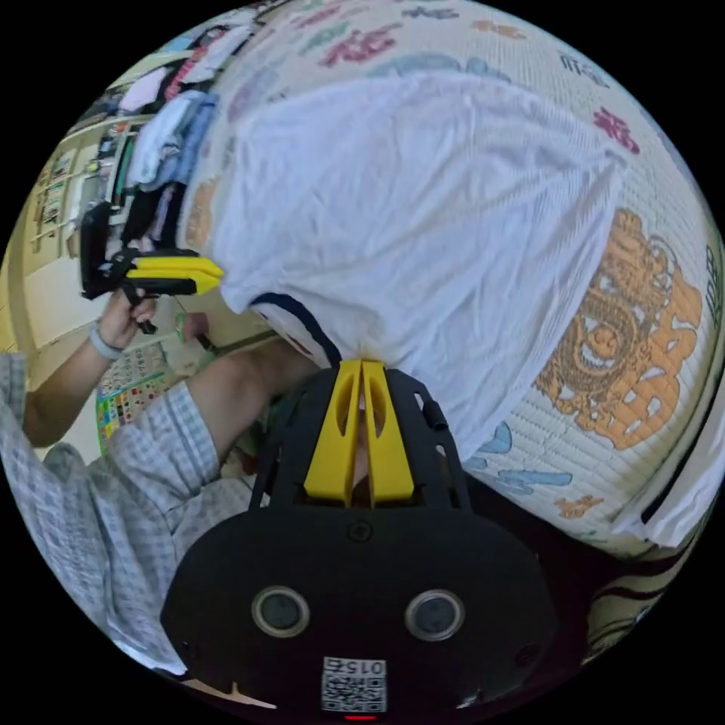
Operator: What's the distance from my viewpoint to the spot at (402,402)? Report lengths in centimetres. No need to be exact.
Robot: 9 cm
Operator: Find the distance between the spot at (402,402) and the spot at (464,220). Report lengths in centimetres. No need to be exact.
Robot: 11 cm
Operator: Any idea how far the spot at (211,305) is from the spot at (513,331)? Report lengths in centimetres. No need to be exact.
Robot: 189 cm
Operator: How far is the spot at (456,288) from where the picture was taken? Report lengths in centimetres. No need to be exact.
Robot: 12 cm
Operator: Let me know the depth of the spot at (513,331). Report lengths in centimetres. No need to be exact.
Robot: 11 cm
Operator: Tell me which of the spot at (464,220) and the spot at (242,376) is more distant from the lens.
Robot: The spot at (242,376)
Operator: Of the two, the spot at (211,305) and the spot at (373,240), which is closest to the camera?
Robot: The spot at (373,240)
